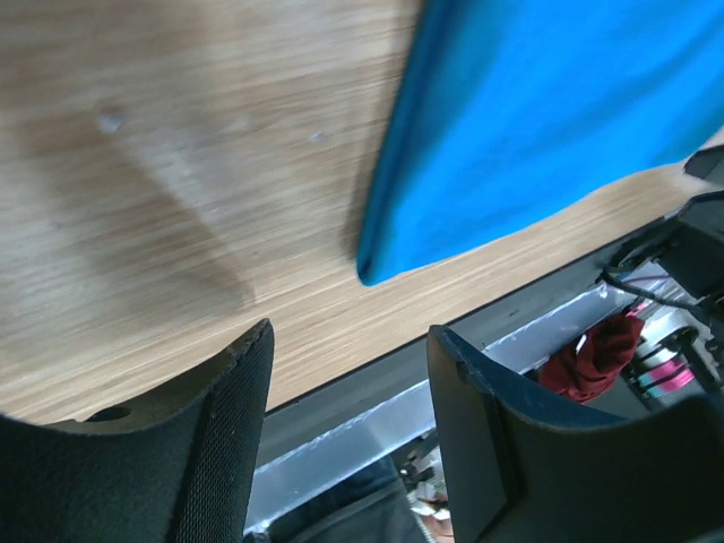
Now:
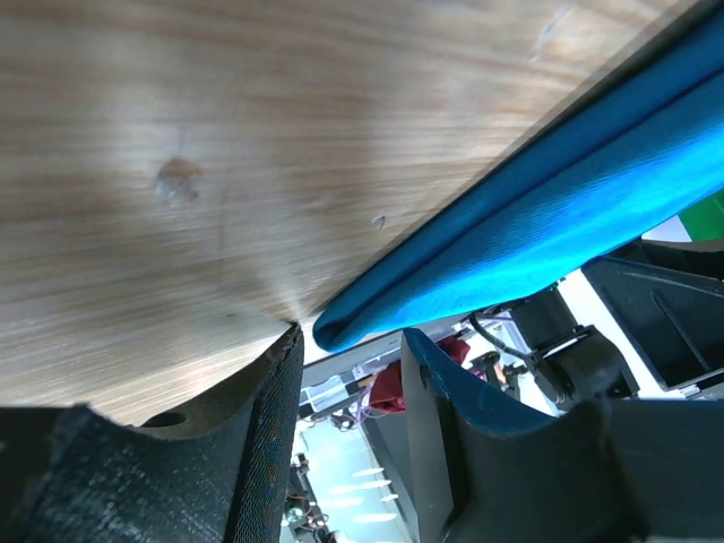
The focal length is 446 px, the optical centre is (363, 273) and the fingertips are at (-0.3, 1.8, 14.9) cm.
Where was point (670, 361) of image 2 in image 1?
out of view
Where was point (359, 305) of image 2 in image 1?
[370, 240]
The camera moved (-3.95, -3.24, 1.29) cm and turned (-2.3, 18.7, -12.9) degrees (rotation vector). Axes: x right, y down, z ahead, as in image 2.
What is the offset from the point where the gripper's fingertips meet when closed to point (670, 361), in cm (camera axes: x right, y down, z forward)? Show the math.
In image 1: out of view, so can't triangulate
Depth ~ 23.8 cm
Right of the camera ~ 16.6 cm
Down from the camera ~ 4.7 cm
From the fingertips = (right, down, depth) - fingertips = (16.6, 4.7, 23.8) - (-0.3, 1.8, 14.9) = (16.9, 2.9, 8.9) cm
If I closed now, would that point be between the fingertips? no
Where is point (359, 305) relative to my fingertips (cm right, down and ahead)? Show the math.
In image 1: (370, 240)
Lens distortion: small
With the camera's turn undone = (370, 240) rotated by (2.3, -18.7, 12.9) degrees = (231, 205)
Disparity in x = 231 - 359 = -128 px
Pixels from centre = 231 - 363 = -132 px
Depth = (focal length * move right - pixels from centre * move ahead) / disparity = (446 * (-3.95) - (-132) * 1.29) / (-128) = (-1761.7 - (-170.28)) / (-128) = -1591.42 / (-128) = 12.4 cm
Right of the camera = (x - centre x) * depth / focal length = (359 - 363) * 12.4 / 446 = -0.1 cm
Down from the camera = (y - centre y) * depth / focal length = (305 - 273) * 12.4 / 446 = 0.9 cm
From the fingertips = (right, down, depth) - fingertips = (-0.1, 0.9, 12.4) - (-0.3, 1.8, 14.9) = (0.2, -0.9, -2.5) cm
If I closed now, would that point be between the fingertips? no
